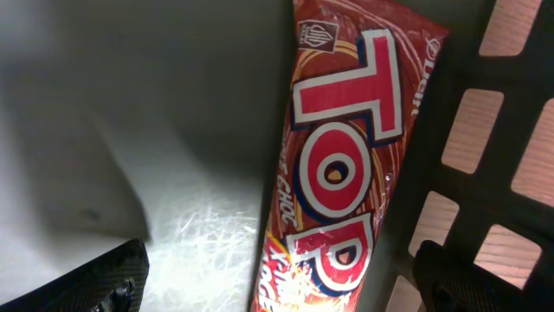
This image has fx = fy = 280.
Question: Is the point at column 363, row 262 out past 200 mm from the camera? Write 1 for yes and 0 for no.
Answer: 0

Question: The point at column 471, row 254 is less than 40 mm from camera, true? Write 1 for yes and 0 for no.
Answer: 0

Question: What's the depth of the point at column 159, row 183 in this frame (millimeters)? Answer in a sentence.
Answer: Along the camera's viewing axis, the point at column 159, row 183 is 95 mm out.

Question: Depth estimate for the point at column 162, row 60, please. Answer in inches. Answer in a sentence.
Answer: The z-distance from the camera to the point at column 162, row 60 is 3.3 in.

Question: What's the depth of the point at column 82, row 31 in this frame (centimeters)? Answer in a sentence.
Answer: The point at column 82, row 31 sits 7.6 cm from the camera.

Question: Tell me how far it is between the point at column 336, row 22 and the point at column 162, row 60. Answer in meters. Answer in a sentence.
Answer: The actual distance between the point at column 336, row 22 and the point at column 162, row 60 is close to 0.053 m.

